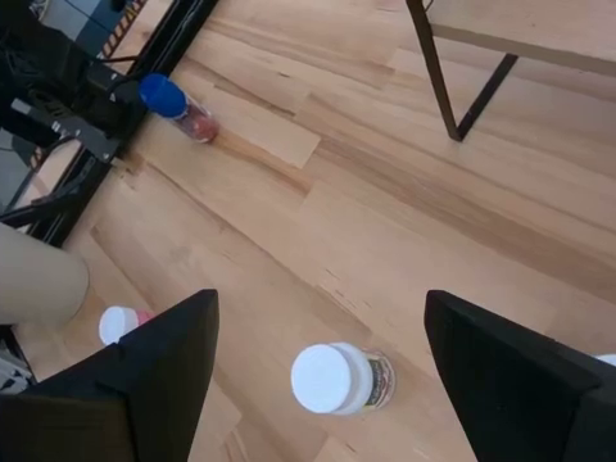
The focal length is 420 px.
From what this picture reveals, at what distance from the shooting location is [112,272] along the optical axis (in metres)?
0.543

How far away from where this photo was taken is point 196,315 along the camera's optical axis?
86 mm

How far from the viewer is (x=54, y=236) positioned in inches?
23.80

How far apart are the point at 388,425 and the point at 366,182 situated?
217mm

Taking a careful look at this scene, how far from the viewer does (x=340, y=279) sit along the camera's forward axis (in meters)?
0.391

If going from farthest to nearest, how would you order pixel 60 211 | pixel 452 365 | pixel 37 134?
pixel 37 134, pixel 60 211, pixel 452 365

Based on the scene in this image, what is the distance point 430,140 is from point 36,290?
0.482 m

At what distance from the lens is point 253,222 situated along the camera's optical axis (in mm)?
459

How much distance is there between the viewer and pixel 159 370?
0.221 feet

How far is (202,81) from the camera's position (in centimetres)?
57.9

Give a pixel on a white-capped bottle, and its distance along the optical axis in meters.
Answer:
(340, 380), 0.266 meters

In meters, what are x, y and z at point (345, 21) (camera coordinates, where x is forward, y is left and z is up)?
(0.488, -0.043, 0.244)

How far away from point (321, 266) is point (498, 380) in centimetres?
32.9

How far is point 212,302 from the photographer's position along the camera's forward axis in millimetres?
97

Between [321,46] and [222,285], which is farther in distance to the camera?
[321,46]

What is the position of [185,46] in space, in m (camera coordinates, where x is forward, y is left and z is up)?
(0.619, 0.186, 0.278)

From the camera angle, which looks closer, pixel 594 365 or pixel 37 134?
pixel 594 365

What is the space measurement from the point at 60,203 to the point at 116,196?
8.4cm
